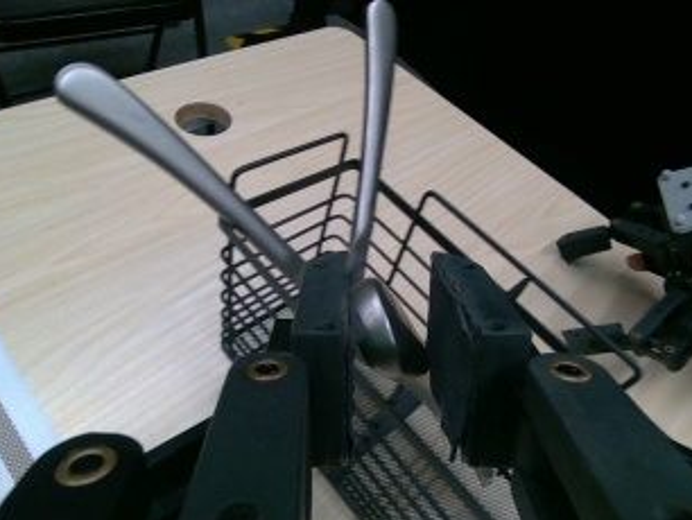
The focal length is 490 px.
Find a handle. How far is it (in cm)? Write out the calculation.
Location: (89, 91)
Edges: (61, 70), (290, 247)
Span in pixels = √((290 - 61)² + (247 - 70)²) = 289 px
Actual span ≈ 10.3 cm
Distance = focal length × actual span / span in pixels = 490 × 10.3 / 289 = 17.5 cm
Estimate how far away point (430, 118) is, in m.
0.512
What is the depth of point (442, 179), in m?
0.454
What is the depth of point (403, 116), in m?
0.504
